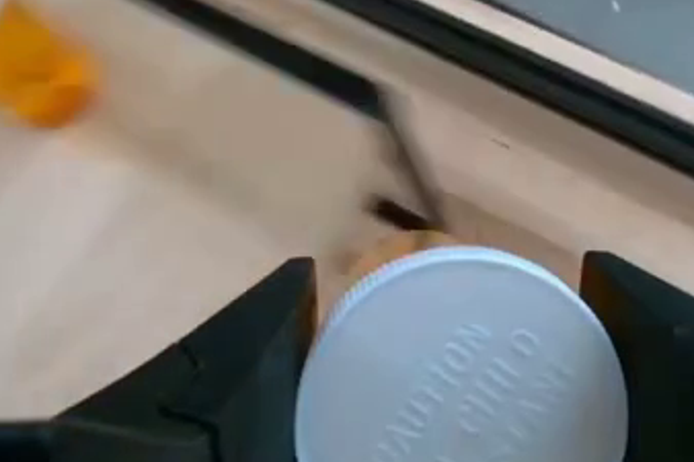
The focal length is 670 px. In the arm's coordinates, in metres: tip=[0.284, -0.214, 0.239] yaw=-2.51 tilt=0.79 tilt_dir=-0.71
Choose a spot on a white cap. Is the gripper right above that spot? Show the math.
White cap: pixel (460, 397)
Spot straight below the gripper: (455, 281)
Error right in the image ≈ 0.002 m
Error up in the image ≈ -0.019 m
Image right, in the arm's axes = (cos(yaw), sin(yaw)) = (cos(-2.51), sin(-2.51)) = (-0.807, -0.590)
Image up, in the arm's axes = (-sin(yaw), cos(yaw)) = (0.590, -0.807)
Move = error right · image right + error up · image up = 0.002 · (-0.807, -0.590) + (-0.019) · (0.590, -0.807) = (-0.013, 0.014) m
New position = tip + move = (0.284, -0.214) + (-0.013, 0.014) = (0.271, -0.200) m
Distance to move = √((-0.013)² + 0.014²) = 0.019 m
Lined up (within 0.02 m)? 0.019 < 0.02, so yes
